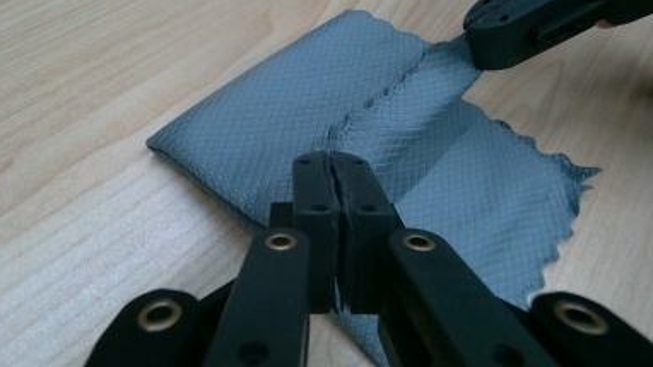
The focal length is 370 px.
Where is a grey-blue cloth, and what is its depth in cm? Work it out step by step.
Position in the image: (354, 93)
Opposite edges: (216, 93), (578, 197)
Span in the image = √((578 - 216)² + (197 - 93)²) = 377 px
Real span ≈ 15.5 cm
Depth = focal length × real span / span in the image = 370 × 15.5 / 377 = 15.2 cm
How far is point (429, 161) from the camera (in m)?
0.149
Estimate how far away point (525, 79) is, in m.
0.193
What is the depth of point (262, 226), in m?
0.111
